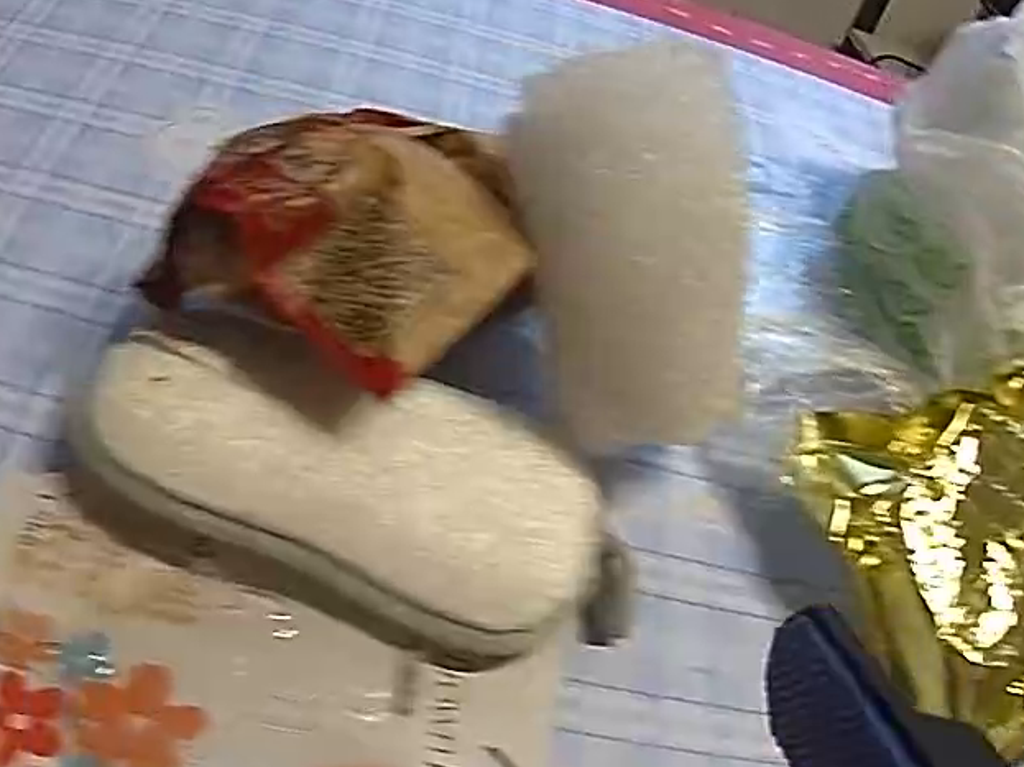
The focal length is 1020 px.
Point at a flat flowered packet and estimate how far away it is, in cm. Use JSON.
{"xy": [270, 766], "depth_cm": 23.3}
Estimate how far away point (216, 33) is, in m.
0.465
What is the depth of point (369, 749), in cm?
24.1
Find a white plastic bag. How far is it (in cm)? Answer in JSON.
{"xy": [1023, 160], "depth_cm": 30.9}
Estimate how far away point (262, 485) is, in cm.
26.6
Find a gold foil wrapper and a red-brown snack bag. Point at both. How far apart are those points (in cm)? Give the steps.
Gold foil wrapper: at (1000, 534), depth ≈ 26.7 cm
Red-brown snack bag: at (365, 237), depth ≈ 27.9 cm
Offset in the image plane ≈ 21.7 cm
Depth offset = 27.9 − 26.7 = 1.2 cm
Total distance = √(offset in the image plane² + depth offset²) = √(21.7² + 1.2²) = 21.7 cm
